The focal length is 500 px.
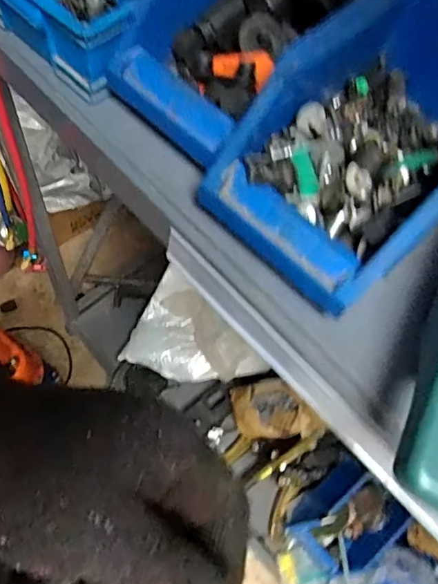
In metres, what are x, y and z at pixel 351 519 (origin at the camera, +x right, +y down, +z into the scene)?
(0.282, 0.492, 1.131)

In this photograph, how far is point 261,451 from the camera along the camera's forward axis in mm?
1203

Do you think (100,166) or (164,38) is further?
(100,166)

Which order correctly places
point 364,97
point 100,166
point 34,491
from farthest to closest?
point 100,166 > point 364,97 > point 34,491

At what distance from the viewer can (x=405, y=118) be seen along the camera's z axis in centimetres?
49.1

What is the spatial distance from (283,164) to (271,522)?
1.00 metres

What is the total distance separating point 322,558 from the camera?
1118mm

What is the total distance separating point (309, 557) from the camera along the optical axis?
3.695ft

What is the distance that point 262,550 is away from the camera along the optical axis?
1.18 metres

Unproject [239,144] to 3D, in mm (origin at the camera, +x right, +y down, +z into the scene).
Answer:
(14, -113, 384)

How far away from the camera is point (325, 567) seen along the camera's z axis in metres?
1.11

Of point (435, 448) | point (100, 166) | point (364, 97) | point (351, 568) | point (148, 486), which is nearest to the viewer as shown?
point (148, 486)

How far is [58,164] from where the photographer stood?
48.55 inches

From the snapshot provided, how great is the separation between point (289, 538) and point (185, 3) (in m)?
1.09

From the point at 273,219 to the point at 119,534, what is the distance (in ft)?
0.88

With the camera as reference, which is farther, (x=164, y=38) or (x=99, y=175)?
(x=99, y=175)

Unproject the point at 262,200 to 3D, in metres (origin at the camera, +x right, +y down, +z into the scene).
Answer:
(0.032, -0.070, 0.390)

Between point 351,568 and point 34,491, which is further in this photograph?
point 351,568

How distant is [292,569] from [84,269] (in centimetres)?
83.6

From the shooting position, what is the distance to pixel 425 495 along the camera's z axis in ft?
0.99

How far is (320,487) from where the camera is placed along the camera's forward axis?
1172 mm

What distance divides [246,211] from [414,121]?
0.694 ft

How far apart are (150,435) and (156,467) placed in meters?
0.01
